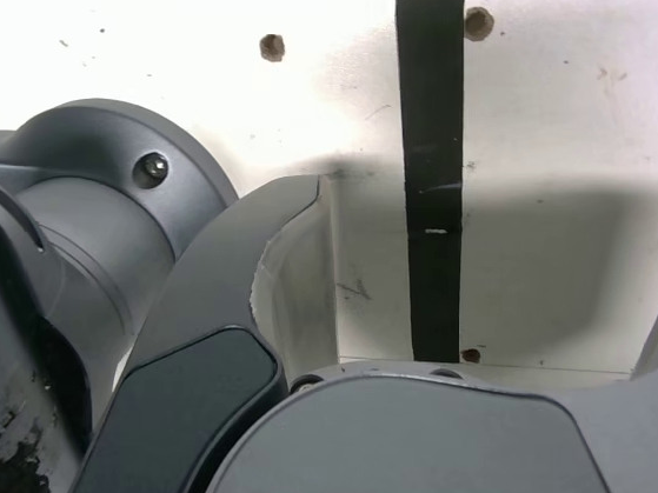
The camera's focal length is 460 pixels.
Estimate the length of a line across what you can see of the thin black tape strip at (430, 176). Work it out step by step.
Physical size: about 2.0 cm
Endpoints: (405, 176), (462, 177)
Size in pixels = sqrt((462 - 405)^2 + (177 - 176)^2) = 57 px
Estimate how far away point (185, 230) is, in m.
0.171
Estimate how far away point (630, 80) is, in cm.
13.6
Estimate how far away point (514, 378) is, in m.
0.204
